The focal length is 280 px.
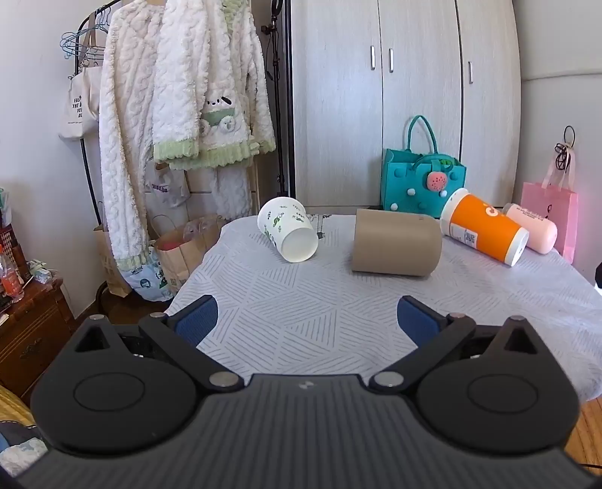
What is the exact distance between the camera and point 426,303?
0.274m

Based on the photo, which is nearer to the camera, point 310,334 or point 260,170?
point 310,334

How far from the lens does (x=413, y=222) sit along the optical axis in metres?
0.302

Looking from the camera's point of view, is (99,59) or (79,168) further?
(79,168)

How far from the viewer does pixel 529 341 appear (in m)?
0.067

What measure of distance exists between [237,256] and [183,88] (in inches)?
17.77

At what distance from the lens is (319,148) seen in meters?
1.020

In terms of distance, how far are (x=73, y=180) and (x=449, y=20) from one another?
68.96 inches

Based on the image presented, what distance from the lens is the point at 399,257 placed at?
11.86 inches

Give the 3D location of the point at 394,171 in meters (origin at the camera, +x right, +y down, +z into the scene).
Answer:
(0.289, -0.198, 0.854)

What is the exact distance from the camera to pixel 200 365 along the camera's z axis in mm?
64

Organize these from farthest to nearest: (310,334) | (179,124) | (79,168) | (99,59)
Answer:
(79,168)
(99,59)
(179,124)
(310,334)

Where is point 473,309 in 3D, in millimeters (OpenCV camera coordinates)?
(184, 82, 256)

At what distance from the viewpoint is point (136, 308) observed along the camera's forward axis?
1.141 meters

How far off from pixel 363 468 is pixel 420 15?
124.3 centimetres

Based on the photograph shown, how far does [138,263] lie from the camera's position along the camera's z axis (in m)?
0.798

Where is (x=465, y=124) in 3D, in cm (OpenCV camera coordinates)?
(66.3, -44.5, 95.1)

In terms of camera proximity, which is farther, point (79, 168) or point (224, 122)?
point (79, 168)

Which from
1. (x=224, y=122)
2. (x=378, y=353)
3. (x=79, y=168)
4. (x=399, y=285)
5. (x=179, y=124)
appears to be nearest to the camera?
(x=378, y=353)

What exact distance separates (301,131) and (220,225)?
0.486m

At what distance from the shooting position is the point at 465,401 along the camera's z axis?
4.6 cm

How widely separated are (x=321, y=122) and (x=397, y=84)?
33.2 centimetres

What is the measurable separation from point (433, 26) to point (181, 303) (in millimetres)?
1216
